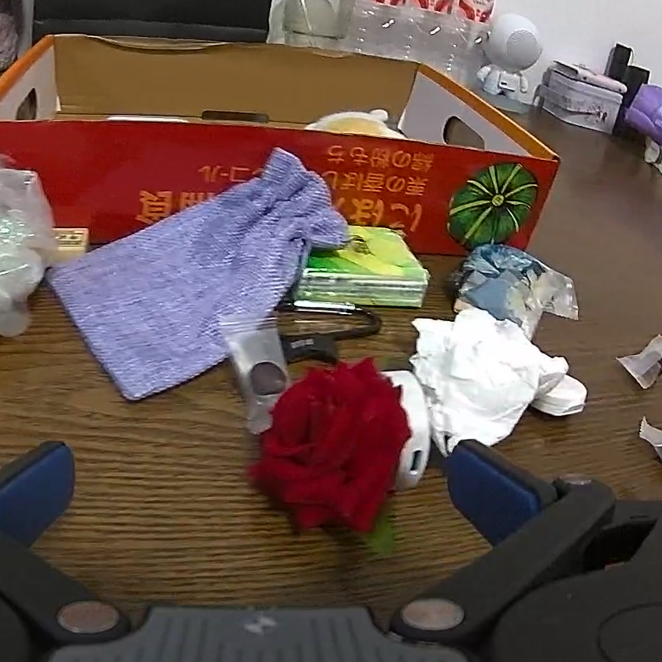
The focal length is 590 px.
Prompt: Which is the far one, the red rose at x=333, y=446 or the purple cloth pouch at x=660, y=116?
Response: The purple cloth pouch.

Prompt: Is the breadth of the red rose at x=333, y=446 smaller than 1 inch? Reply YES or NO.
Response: NO.

